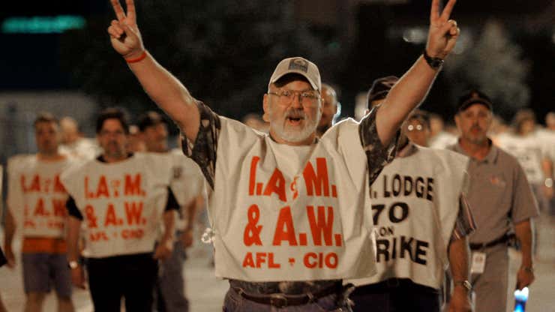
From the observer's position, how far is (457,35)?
922 cm

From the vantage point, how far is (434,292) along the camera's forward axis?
43.8ft

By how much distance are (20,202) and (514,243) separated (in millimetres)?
6175

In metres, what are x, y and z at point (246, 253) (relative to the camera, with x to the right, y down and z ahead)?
(-0.14, 0.42, 9.73)

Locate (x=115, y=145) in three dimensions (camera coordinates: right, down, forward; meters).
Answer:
(-1.31, -0.08, 17.97)

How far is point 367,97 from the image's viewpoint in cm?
1443

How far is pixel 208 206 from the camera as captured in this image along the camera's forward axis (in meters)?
10.2

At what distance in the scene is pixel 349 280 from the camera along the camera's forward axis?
40.7ft

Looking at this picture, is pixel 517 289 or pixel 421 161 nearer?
pixel 421 161

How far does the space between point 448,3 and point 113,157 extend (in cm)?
876

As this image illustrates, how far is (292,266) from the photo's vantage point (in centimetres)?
972

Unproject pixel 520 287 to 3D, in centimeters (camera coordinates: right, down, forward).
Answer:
(176, 95, 1616)

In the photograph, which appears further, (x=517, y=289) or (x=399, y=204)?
(x=517, y=289)

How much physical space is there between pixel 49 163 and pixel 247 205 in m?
11.5

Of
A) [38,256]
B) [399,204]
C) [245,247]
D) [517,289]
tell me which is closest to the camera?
[245,247]

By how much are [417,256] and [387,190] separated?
46 cm

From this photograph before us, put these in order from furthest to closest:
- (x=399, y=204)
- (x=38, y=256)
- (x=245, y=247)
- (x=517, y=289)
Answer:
(x=38, y=256)
(x=517, y=289)
(x=399, y=204)
(x=245, y=247)

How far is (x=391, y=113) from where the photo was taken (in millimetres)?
9437

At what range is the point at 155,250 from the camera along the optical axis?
18.4m

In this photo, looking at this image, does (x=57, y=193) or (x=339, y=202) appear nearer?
(x=339, y=202)

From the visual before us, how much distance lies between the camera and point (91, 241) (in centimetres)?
1741

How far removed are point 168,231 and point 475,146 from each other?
9.91 feet

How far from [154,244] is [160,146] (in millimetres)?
4561
